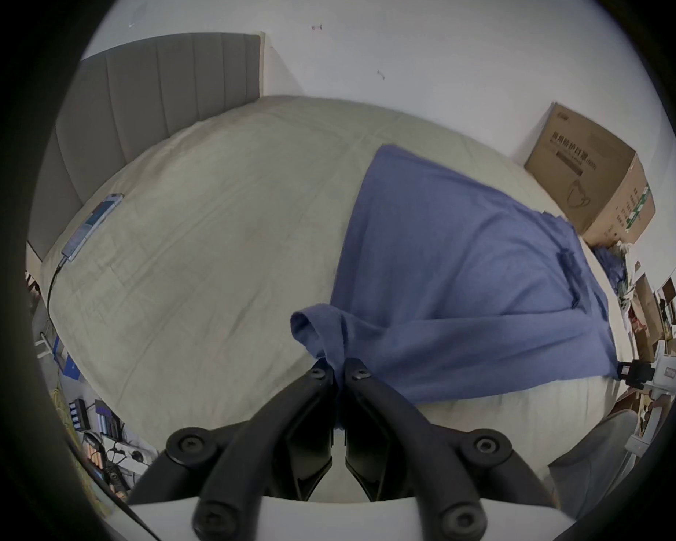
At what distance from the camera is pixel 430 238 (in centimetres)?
21.6

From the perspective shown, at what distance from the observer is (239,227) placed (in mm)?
192

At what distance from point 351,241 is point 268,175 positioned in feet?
0.53

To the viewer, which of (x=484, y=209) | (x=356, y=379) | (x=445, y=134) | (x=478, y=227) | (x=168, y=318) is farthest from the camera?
(x=445, y=134)

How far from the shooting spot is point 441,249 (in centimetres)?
20.8

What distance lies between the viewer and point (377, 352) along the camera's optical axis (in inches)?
5.08

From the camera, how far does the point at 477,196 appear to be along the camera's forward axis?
299mm

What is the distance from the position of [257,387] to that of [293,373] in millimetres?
25

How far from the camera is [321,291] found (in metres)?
0.16

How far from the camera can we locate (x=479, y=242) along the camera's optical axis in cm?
22.4

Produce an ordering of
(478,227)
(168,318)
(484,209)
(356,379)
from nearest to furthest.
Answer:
(356,379), (168,318), (478,227), (484,209)

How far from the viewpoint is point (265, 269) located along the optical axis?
168 mm

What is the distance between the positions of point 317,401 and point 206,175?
324mm

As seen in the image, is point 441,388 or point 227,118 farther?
point 227,118

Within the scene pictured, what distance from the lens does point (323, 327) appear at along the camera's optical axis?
0.363 ft

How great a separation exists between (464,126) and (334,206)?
1.06m

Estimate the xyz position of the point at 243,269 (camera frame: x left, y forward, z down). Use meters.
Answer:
(0.079, 0.164, -0.001)

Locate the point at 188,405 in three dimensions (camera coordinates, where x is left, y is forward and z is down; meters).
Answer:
(0.098, 0.094, 0.088)

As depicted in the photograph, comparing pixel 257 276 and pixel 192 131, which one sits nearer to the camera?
pixel 257 276

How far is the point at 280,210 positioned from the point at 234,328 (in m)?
0.13

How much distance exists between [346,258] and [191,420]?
177mm

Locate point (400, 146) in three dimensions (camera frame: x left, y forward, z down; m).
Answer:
(-0.140, 0.398, -0.276)
